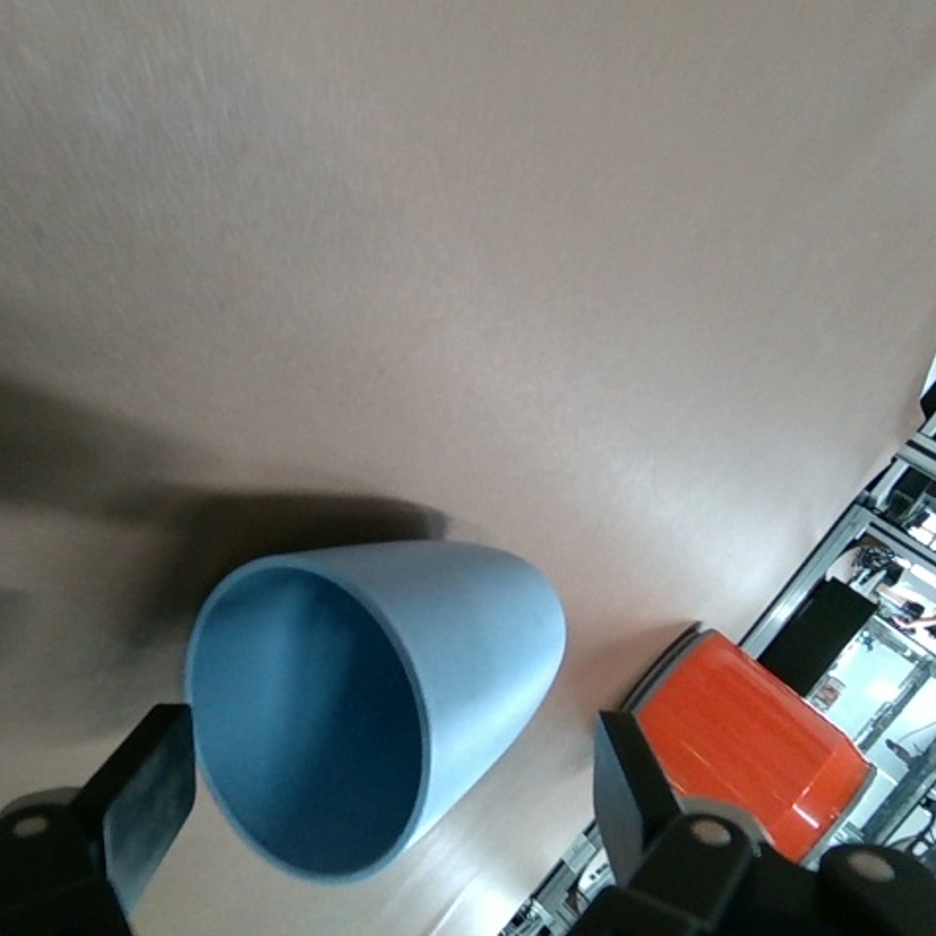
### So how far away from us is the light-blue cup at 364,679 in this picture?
23.6 centimetres

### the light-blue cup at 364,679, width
10.0 centimetres

